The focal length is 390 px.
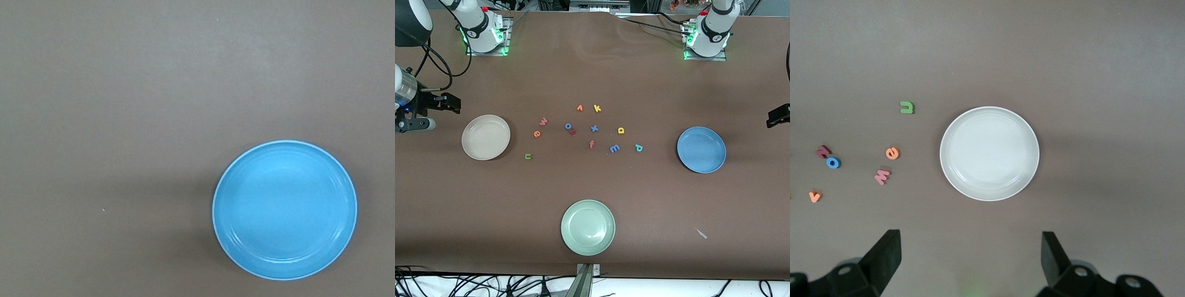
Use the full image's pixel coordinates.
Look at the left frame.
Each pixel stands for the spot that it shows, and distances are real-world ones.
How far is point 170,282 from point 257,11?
39.4 cm

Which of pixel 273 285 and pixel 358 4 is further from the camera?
pixel 273 285

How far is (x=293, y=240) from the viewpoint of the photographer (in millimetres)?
526

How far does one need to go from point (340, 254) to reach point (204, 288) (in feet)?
0.668

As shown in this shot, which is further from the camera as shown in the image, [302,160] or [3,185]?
[3,185]

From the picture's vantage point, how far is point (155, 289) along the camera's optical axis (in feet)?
1.834

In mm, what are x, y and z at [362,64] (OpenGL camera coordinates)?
(221, 113, -504)

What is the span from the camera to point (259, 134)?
525 mm

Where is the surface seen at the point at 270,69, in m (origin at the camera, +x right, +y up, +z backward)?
(0.097, 0.105, -0.515)

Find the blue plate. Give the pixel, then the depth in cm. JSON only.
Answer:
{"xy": [285, 209], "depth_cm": 52.4}

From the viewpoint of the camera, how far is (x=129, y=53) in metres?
0.529

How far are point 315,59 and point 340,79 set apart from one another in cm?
4.4

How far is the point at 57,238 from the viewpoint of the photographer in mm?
563

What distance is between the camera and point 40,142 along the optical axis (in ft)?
1.806

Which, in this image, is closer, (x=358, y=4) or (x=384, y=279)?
(x=358, y=4)

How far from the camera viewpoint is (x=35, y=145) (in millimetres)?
552

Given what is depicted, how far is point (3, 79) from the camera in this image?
0.546 metres

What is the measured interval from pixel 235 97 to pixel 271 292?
0.286m
